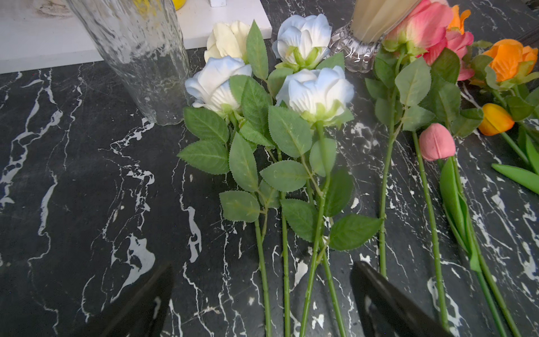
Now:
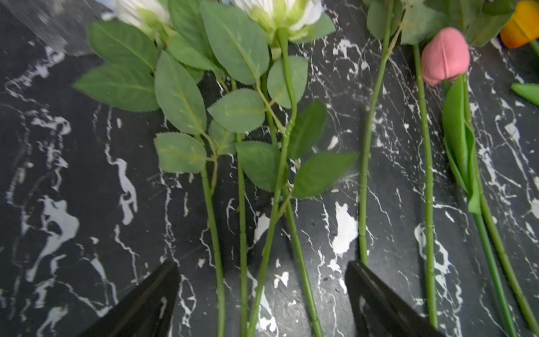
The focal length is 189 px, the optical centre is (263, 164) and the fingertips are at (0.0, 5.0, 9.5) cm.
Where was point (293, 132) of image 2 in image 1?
[327, 195]
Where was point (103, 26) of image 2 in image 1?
[193, 111]
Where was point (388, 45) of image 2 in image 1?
[393, 131]
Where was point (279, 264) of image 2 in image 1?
[315, 306]
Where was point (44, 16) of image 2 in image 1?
[152, 99]
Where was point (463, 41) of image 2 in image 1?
[448, 133]
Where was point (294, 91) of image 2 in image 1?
[328, 164]
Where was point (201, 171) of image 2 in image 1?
[255, 221]
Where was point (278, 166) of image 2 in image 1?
[316, 222]
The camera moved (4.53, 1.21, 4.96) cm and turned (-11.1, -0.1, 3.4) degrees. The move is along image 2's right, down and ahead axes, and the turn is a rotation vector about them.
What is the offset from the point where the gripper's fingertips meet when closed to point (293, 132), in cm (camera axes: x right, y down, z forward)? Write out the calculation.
Match in image 1: (327, 195)
Lens distortion: small
Corrected for the turn = (327, 195) rotated by (11.1, 0.1, -3.4) degrees = (327, 154)
Disparity in x = 327 - 293 = 34 px
Pixels from centre = 327 - 263 = 64 px
Depth = (focal length · move right - pixels from centre · move ahead) / disparity = (189 · 4.53 - 64 · 4.96) / 34 = (856.17 - 317.44) / 34 = 538.73 / 34 = 15.8 cm
Right of the camera ≈ 2.5 cm
Down from the camera ≈ -2.5 cm
From the fingertips = (right, down, depth) - fingertips = (2.5, -2.5, 15.8) - (0.0, 5.0, 9.5) = (2.5, -7.5, 6.3) cm
Would closing now pinch that exact spot? no
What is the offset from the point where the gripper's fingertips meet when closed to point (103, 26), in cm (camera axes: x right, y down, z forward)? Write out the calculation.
Match in image 1: (193, 111)
Lens distortion: small
Corrected for the turn = (193, 111) rotated by (11.1, 0.1, -3.4) degrees = (184, 73)
Disparity in x = 184 - 103 = 81 px
Pixels from centre = 184 - 263 = -79 px
Depth = (focal length · move right - pixels from centre · move ahead) / disparity = (189 · 4.53 - (-79) · 4.96) / 81 = (856.17 - (-391.84)) / 81 = 1248.01 / 81 = 15.4 cm
Right of the camera ≈ -13.1 cm
Down from the camera ≈ -10.6 cm
From the fingertips = (right, down, depth) - fingertips = (-13.1, -10.6, 15.4) - (0.0, 5.0, 9.5) = (-13.1, -15.6, 5.9) cm
Would closing now pinch that exact spot? no
